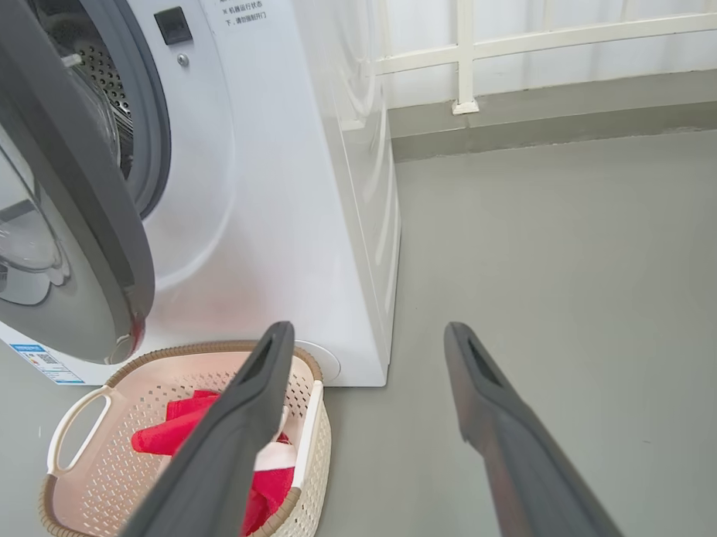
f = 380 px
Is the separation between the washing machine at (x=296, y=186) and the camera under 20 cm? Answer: no
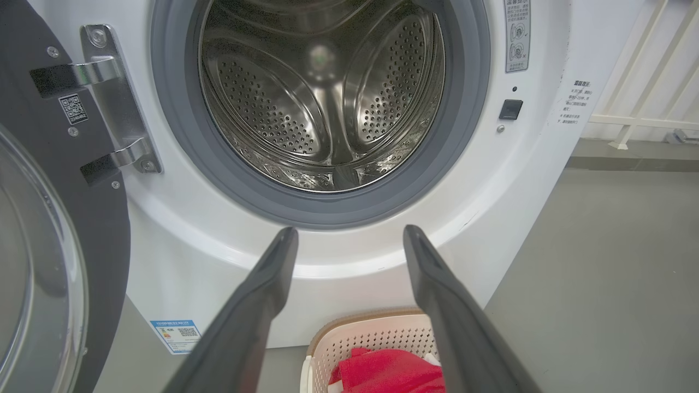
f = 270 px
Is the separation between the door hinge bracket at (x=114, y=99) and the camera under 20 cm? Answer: no
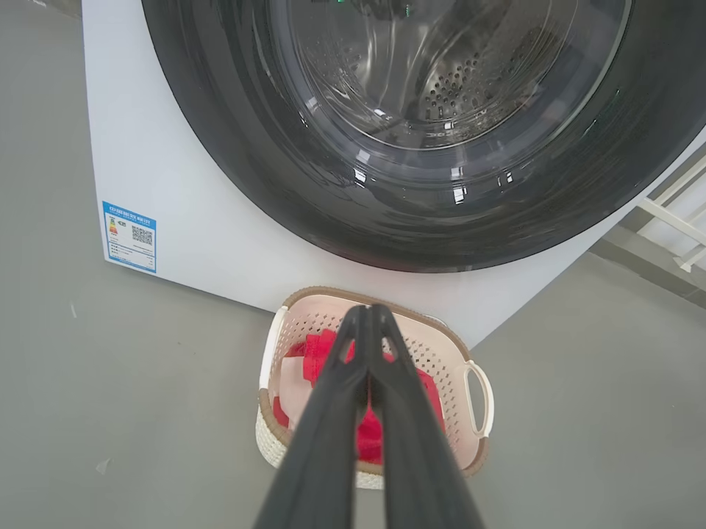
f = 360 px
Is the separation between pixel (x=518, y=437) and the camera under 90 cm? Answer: yes
